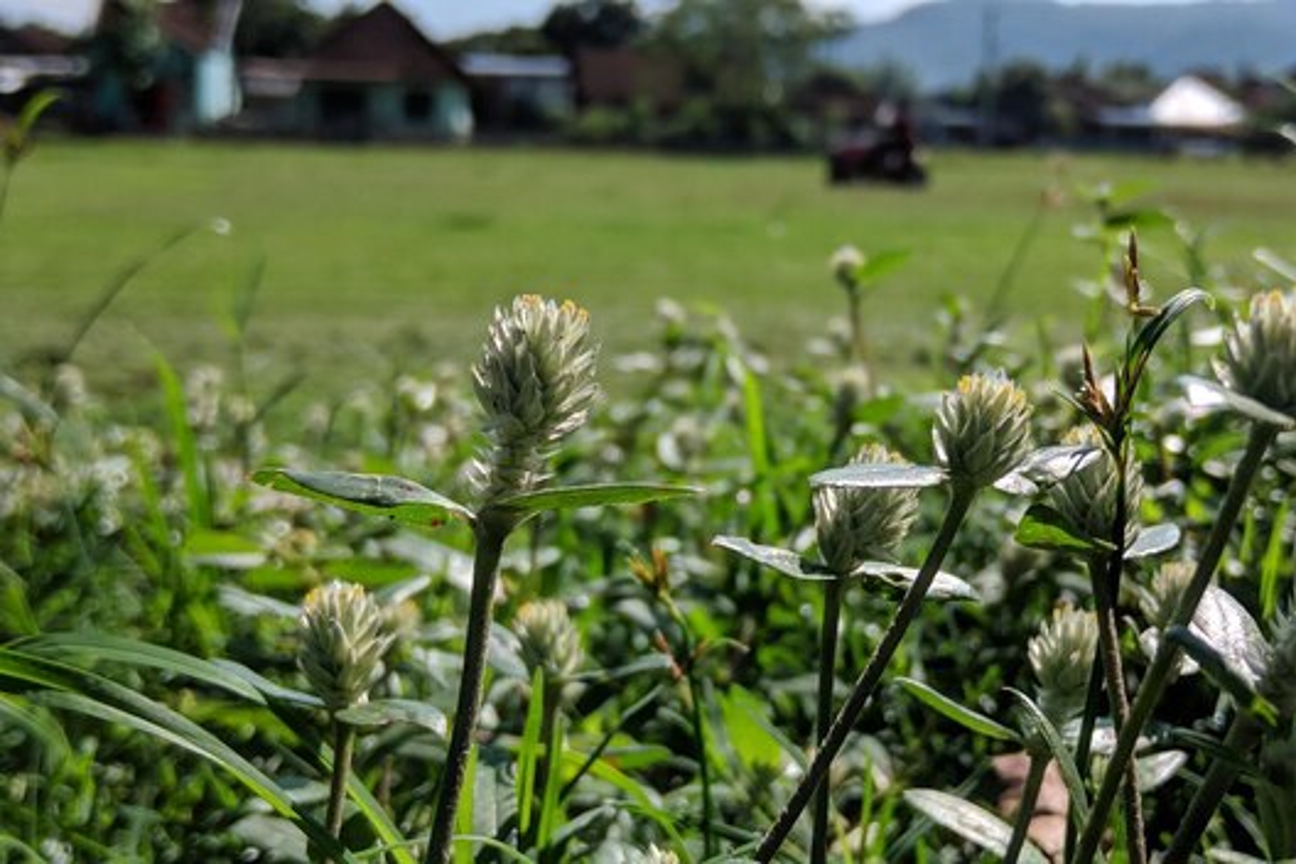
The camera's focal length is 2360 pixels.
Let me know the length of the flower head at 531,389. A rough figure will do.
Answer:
around 3cm
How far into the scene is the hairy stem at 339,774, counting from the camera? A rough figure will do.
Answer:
The depth is 42cm.
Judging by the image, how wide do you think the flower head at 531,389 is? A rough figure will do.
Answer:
Around 2cm across.
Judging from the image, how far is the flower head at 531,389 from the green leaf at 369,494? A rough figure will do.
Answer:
Around 3cm, point to point.
